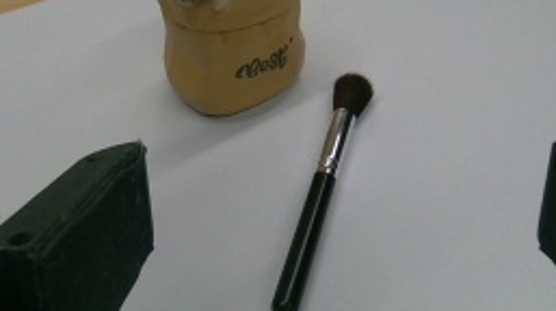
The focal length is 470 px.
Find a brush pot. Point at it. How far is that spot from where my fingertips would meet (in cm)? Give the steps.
Where the fingertips would meet: at (337, 168), depth ≈ 11.4 cm
Brush pot: at (234, 50), depth ≈ 24.6 cm
Forward = object depth - fingertip depth = 24.6 - 11.4 = 13.2 cm
Right of the fingertips ≈ -4.2 cm
Down from the fingertips ≈ -5.3 cm
Total distance = sqrt(forward^2 + right^2 + down^2) = sqrt(13.2^2 + (-4.2)^2 + (-5.3)^2) = 14.8 cm
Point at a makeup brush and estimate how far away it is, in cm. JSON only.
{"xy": [351, 85], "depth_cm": 27.4}
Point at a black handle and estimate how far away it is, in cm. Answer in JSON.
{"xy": [288, 294], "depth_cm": 19.6}
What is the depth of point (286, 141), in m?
0.27
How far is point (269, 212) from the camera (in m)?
0.23
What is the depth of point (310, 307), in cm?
20.2
